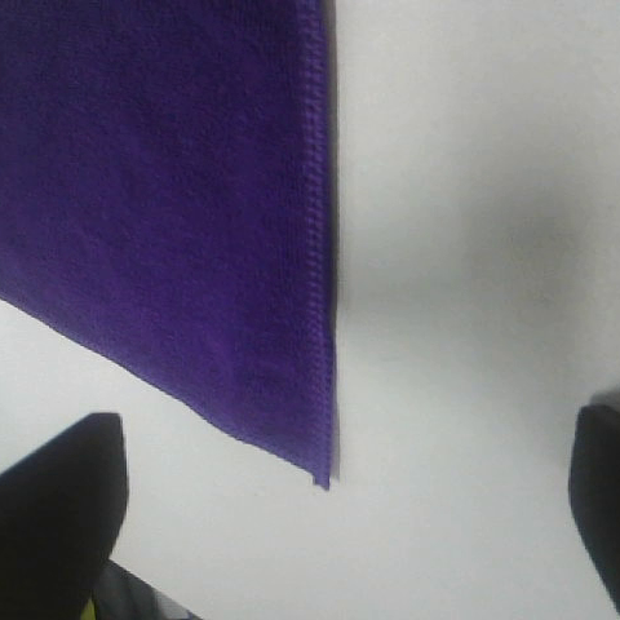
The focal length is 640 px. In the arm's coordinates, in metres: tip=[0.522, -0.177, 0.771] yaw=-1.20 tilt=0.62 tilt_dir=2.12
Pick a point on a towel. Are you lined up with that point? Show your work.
Towel: pixel (131, 147)
Going straight down, the gripper lands at: (417, 386)
Offset right in the picture ≈ -0.080 m
Offset up in the picture ≈ 0.041 m
Picture right, in the arm's axes = (cos(yaw), sin(yaw)) = (cos(-1.20), sin(-1.20)) = (0.362, -0.932)
Picture up, in the arm's axes = (-sin(yaw), cos(yaw)) = (0.932, 0.362)
Move = offset right × picture right + offset up × picture up = -0.080 × (0.362, -0.932) + 0.041 × (0.932, 0.362) = (0.009, 0.089) m
Target = tip + move = (0.522, -0.177) + (0.009, 0.089) = (0.531, -0.088) m
Distance to move = √(0.009² + 0.089²) = 0.089 m
Lined up (within 0.02 m)? 0.089 ≥ 0.02, so no
